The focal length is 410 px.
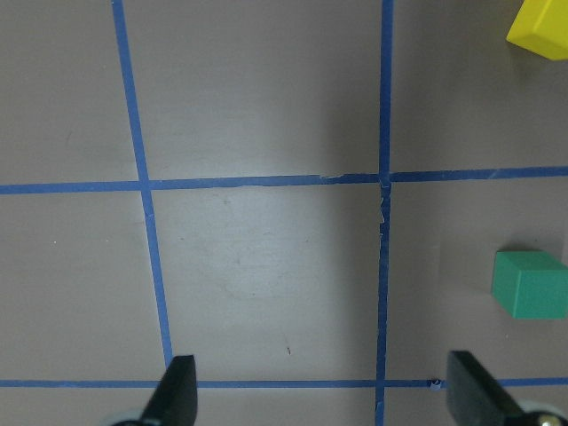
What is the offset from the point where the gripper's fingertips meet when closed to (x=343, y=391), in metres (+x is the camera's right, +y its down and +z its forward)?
(0.054, 0.146, 0.312)

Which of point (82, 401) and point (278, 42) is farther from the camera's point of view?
point (82, 401)

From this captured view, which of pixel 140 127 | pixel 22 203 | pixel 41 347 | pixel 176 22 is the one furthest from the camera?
pixel 41 347

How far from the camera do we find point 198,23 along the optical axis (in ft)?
1.211

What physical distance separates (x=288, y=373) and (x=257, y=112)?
0.952 feet

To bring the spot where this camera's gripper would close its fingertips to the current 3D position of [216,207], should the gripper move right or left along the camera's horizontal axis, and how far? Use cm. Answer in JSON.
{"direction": "left", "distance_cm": 8.3}

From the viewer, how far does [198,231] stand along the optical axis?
42.5cm

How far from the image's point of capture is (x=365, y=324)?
44.7 cm

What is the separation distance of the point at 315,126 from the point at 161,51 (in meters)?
0.157

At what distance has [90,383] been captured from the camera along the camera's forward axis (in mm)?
487

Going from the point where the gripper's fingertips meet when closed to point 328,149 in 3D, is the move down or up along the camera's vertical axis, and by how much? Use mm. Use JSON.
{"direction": "up", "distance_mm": 120}

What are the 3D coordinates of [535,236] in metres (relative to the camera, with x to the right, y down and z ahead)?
(0.248, 0.022, 0.409)

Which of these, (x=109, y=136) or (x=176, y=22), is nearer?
(x=176, y=22)

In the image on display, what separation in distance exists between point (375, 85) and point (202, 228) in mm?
219

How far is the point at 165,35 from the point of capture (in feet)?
1.225

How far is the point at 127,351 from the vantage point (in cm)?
47.1

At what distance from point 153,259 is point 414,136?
292 mm

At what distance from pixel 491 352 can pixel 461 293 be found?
0.082 meters

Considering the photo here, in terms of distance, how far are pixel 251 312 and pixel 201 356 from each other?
82 millimetres

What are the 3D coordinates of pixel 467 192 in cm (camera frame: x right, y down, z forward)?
(17.6, -2.2, 40.0)

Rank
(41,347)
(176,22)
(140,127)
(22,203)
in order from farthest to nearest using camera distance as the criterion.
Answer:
(41,347) → (22,203) → (140,127) → (176,22)

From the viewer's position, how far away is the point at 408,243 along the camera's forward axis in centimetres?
41.8

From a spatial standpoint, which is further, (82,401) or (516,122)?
(82,401)

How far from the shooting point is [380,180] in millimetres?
401

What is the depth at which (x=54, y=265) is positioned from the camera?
0.445 metres

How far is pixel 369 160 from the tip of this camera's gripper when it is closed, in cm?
26.8

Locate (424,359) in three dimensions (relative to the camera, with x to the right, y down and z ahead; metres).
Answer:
(0.153, 0.161, 0.455)
